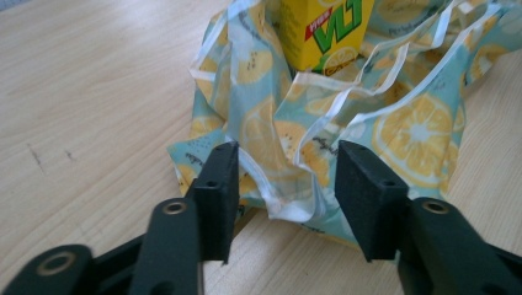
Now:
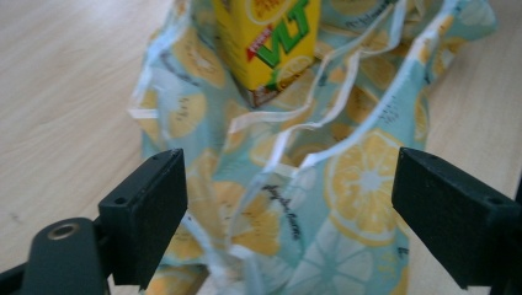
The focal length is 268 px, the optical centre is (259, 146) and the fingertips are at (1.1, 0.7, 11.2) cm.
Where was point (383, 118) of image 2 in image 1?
[432, 86]
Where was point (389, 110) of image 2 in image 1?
[438, 79]
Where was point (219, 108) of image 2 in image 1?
[277, 72]
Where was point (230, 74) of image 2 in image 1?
[284, 53]
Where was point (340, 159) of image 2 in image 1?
[390, 118]
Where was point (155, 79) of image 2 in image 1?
[231, 33]
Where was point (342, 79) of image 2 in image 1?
[390, 64]
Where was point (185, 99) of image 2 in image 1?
[255, 53]
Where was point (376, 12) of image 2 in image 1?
[418, 23]
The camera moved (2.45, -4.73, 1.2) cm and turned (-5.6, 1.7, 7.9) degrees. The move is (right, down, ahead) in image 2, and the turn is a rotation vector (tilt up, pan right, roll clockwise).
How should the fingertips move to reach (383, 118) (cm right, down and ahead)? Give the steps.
In image 1: (432, 86)
Lens distortion: small
With the camera's turn undone = (432, 86) rotated by (5.6, -1.7, -7.9) degrees = (414, 36)
Disparity in y = 36 - 118 = -82 px
Pixels from centre = 36 - 146 = -110 px
Depth = (focal length × move down - pixels from centre × move ahead) / disparity = (268 × (-4.73) - (-110) × 1.2) / (-82) = (-1267.64 - (-132)) / (-82) = -1135.64 / (-82) = 13.8 cm
Right of the camera = (x - centre x) × depth / focal length = (383 - 259) × 13.8 / 268 = 6.4 cm
Down from the camera = (y - centre y) × depth / focal length = (118 - 146) × 13.8 / 268 = -1.4 cm
From the fingertips = (right, down, depth) - fingertips = (6.4, -1.4, 13.8) - (1.1, 0.7, 11.2) = (5.3, -2.1, 2.6) cm
Between the fingers? no
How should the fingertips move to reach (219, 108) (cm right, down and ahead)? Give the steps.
In image 1: (277, 72)
Lens distortion: small
With the camera's turn undone = (277, 72) rotated by (5.6, -1.7, -7.9) degrees = (257, 42)
Disparity in y = 42 - 108 = -66 px
Pixels from centre = 42 - 146 = -104 px
Depth = (focal length × move down - pixels from centre × move ahead) / disparity = (268 × (-4.73) - (-104) × 1.2) / (-66) = (-1267.64 - (-124.8)) / (-66) = -1142.84 / (-66) = 17.3 cm
Right of the camera = (x - centre x) × depth / focal length = (219 - 259) × 17.3 / 268 = -2.6 cm
Down from the camera = (y - centre y) × depth / focal length = (108 - 146) × 17.3 / 268 = -2.5 cm
From the fingertips = (right, down, depth) - fingertips = (-2.6, -2.5, 17.3) - (1.1, 0.7, 11.2) = (-3.7, -3.2, 6.1) cm
Between the fingers? no
